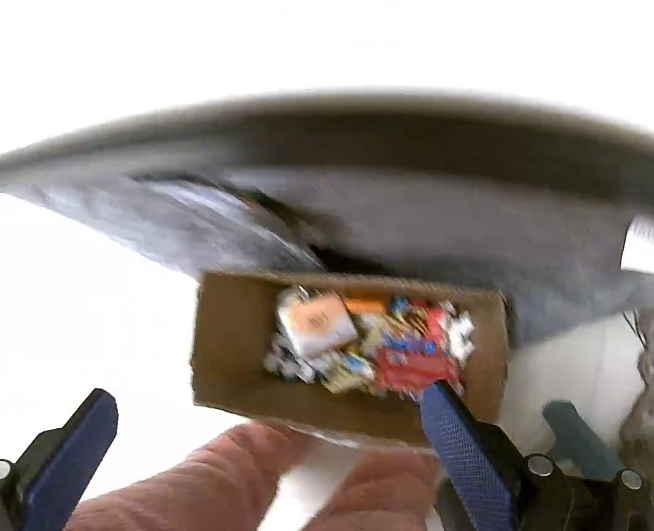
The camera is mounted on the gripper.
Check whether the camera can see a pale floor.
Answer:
yes
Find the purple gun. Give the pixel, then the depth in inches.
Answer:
There isn't a purple gun in this view.
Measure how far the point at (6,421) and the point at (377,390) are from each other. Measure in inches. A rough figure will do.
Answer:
Just about 61 inches.
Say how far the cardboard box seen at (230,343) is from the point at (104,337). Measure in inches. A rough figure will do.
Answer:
27 inches
